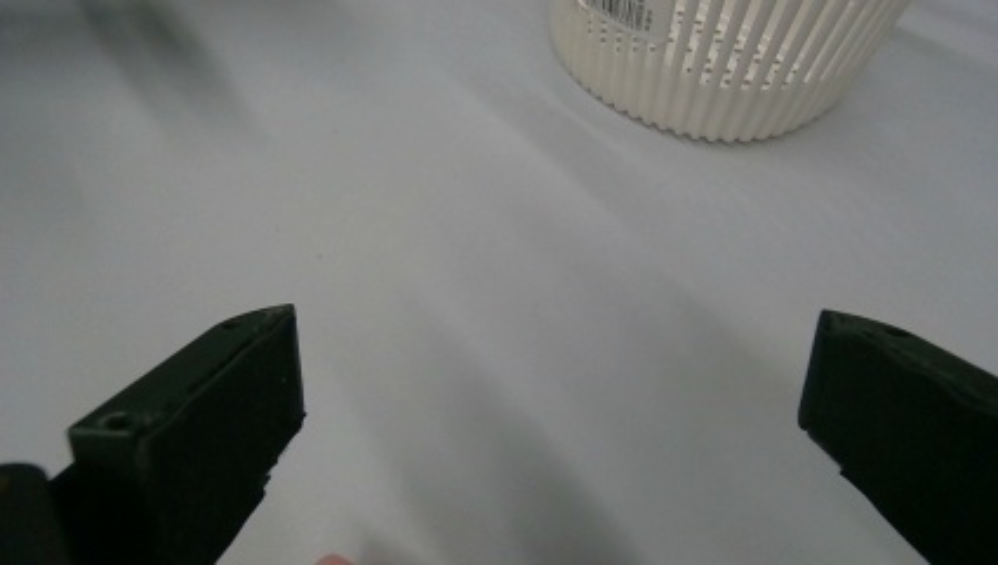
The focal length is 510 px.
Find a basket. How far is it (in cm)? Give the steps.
Pixel: (726, 69)
Endpoints: (570, 70), (857, 70)
Size in pixels = 857 − 570 = 287 px
Real size ≈ 11.8 cm
Distance from the camera = focal length × real size / size in pixels = 510 × 11.8 / 287 = 21.0 cm
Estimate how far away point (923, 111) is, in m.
0.23
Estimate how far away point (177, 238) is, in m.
0.22
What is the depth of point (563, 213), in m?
0.21
